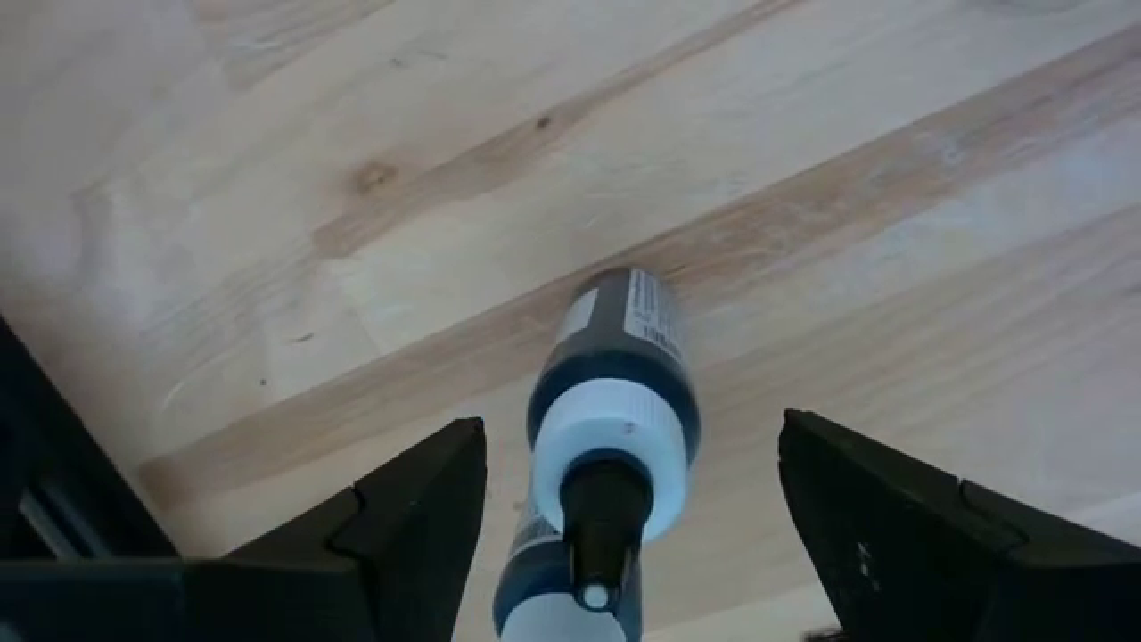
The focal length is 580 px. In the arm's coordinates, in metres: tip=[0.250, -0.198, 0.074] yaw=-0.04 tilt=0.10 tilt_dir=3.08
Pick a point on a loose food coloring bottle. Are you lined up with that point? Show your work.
Loose food coloring bottle: pixel (610, 428)
Spot straight below the gripper: (628, 428)
Error right in the picture ≈ -0.003 m
Error up in the picture ≈ 0.003 m
Picture right, in the arm's axes = (cos(yaw), sin(yaw)) = (cos(-0.04), sin(-0.04)) = (0.999, -0.040)
Picture up, in the arm's axes = (-sin(yaw), cos(yaw)) = (0.040, 0.999)
Move = error right × picture right + error up × picture up = -0.003 × (0.999, -0.040) + 0.003 × (0.040, 0.999) = (-0.003, 0.003) m
Target = tip + move = (0.250, -0.198) + (-0.003, 0.003) = (0.247, -0.195) m
Length of the move = √((-0.003)² + 0.003²) = 0.004 m
Lined up (within 0.02 m)? 0.004 < 0.02, so yes
